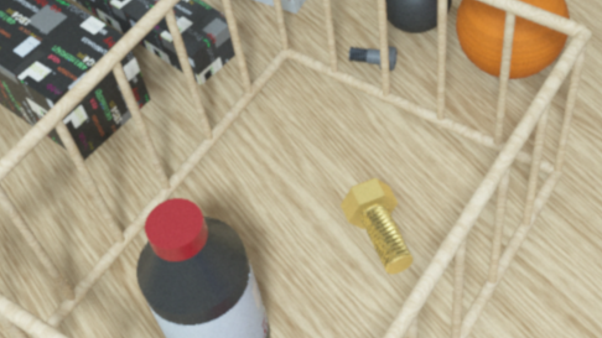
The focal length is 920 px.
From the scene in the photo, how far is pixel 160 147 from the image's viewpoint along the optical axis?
68.0cm

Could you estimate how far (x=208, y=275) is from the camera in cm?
48.7

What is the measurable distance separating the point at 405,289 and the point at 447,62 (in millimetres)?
195

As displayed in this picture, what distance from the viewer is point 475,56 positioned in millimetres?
650

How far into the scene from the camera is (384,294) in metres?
0.59

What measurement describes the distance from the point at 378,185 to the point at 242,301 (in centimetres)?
13.8

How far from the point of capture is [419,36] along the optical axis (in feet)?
2.34

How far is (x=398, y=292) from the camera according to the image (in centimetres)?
59.3

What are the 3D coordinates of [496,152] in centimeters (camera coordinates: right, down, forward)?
(13.8, -1.1, 64.4)

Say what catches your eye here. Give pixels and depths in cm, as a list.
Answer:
- box (42, 58): 64.4 cm
- bolt (373, 56): 69.0 cm

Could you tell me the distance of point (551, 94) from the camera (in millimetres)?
483

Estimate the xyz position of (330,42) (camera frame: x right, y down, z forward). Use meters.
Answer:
(0.021, -0.092, 0.662)

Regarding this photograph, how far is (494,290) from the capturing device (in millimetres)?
579
